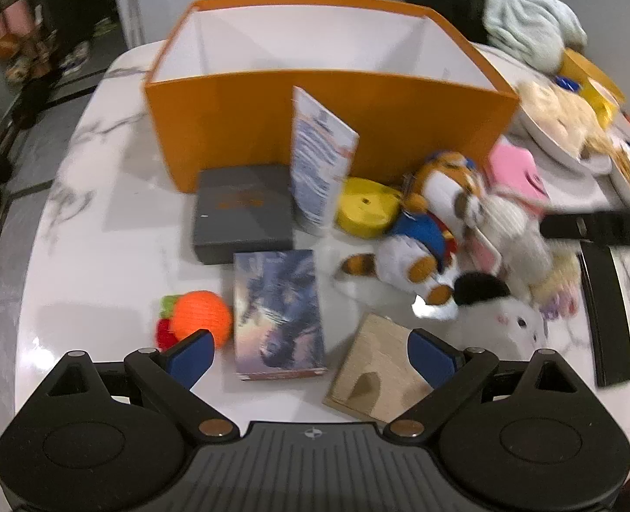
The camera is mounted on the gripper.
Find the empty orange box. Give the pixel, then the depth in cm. (414,120), 22cm
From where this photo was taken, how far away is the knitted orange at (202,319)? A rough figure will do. Roughly 18cm from the viewpoint.
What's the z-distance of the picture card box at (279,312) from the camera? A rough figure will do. 20cm, roughly.
